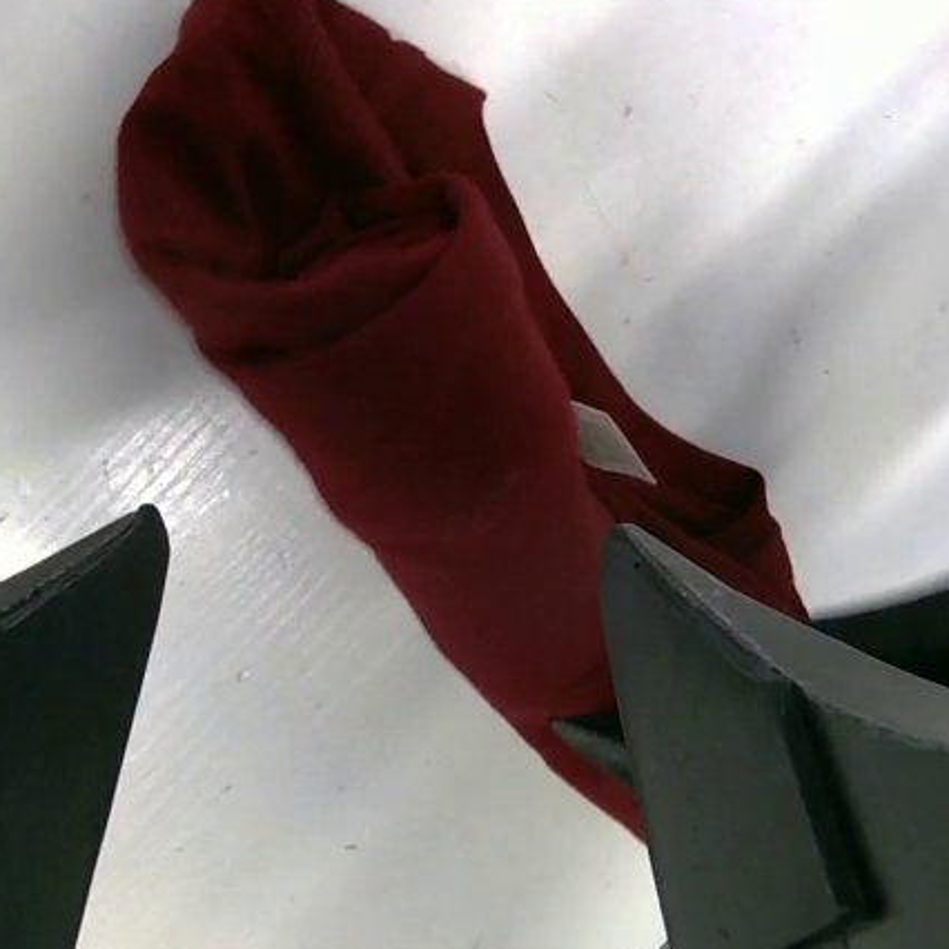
I need to center on the white care label. Shift left or right? Answer in JSON.
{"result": "right"}
What's the camera's distance to the white care label, in mm? No need to be exact. Answer in JSON.
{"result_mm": 263}
